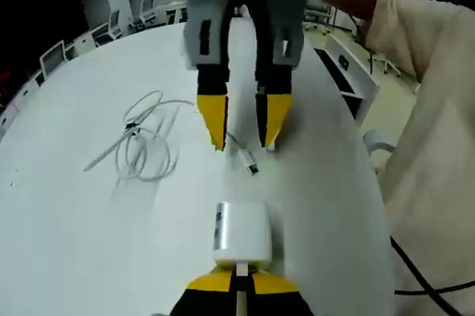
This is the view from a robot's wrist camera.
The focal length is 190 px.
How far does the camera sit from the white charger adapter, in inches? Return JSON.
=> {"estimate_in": 4.2}
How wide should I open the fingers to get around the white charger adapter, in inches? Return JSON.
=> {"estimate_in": 1.3}
